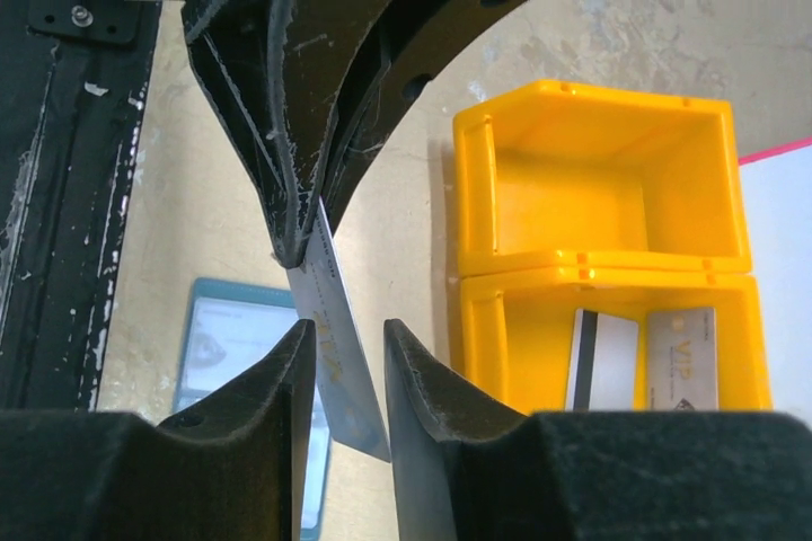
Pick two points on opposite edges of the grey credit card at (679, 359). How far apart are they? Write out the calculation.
True size ≈ 4.7 cm
Opposite edges: (647, 360), (716, 358)
Apparent size = √((716 − 647)² + (360 − 358)²) = 69 px
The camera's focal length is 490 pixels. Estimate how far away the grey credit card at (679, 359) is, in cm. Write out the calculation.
Depth = focal length × true size / apparent size = 490 × 4.7 / 69 = 33.4 cm
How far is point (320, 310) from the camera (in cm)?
16.6
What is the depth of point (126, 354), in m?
0.31
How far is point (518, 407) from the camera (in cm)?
34.6
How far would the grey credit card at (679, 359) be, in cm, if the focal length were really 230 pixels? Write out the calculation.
Depth = focal length × true size / apparent size = 230 × 4.7 / 69 = 15.7 cm
